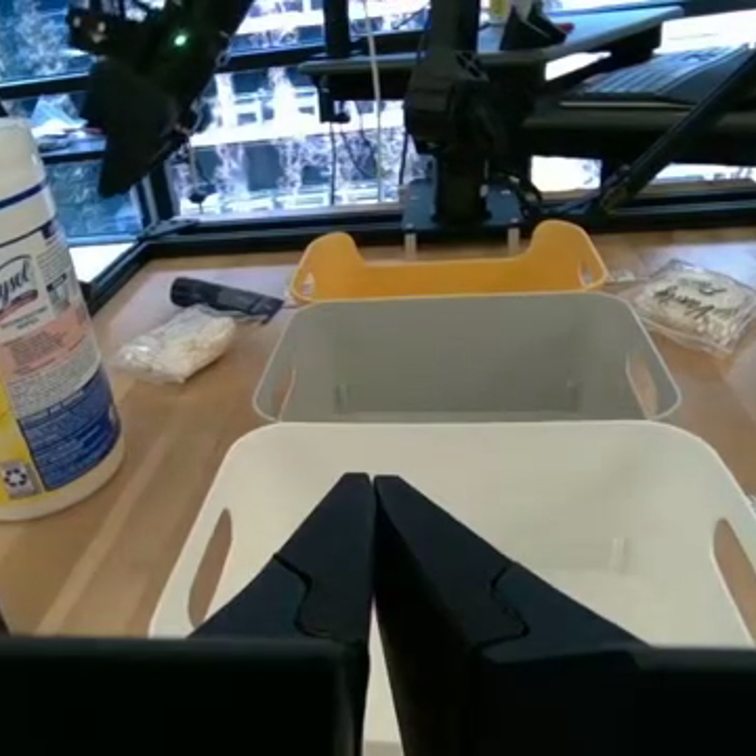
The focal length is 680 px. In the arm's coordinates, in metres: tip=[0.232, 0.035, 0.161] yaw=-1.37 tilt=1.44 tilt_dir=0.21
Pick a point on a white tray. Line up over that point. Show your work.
White tray: at (599, 500)
Going straight down, the gripper lands: below the picture
Error right in the picture ≈ 0.104 m
Error up in the picture ≈ 0.145 m
Picture right, in the arm's axes = (cos(yaw), sin(yaw)) = (cos(-1.37), sin(-1.37)) = (0.199, -0.980)
Picture up, in the arm's axes = (-sin(yaw), cos(yaw)) = (0.980, 0.199)
Move = error right × picture right + error up × picture up = 0.104 × (0.199, -0.980) + 0.145 × (0.980, 0.199) = (0.163, -0.073) m
New position = tip + move = (0.232, 0.035) + (0.163, -0.073) = (0.395, -0.038) m
Length of the move = √(0.163² + (-0.073)²) = 0.179 m
Lined up before the move (within 0.02 m)? 0.179 ≥ 0.02, so no
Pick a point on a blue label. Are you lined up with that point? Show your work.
Blue label: at (72, 431)
Going straight down, the gripper lands: below the picture
Error right in the picture ≈ -0.158 m
Error up in the picture ≈ 0.247 m
Picture right, in the arm's axes = (cos(yaw), sin(yaw)) = (cos(-1.37), sin(-1.37)) = (0.199, -0.980)
Picture up, in the arm's axes = (-sin(yaw), cos(yaw)) = (0.980, 0.199)
Move = error right × picture right + error up × picture up = -0.158 × (0.199, -0.980) + 0.247 × (0.980, 0.199) = (0.211, 0.204) m
New position = tip + move = (0.232, 0.035) + (0.211, 0.204) = (0.443, 0.239) m
Length of the move = √(0.211² + 0.204²) = 0.293 m
Lined up (within 0.02 m)? 0.293 ≥ 0.02, so no
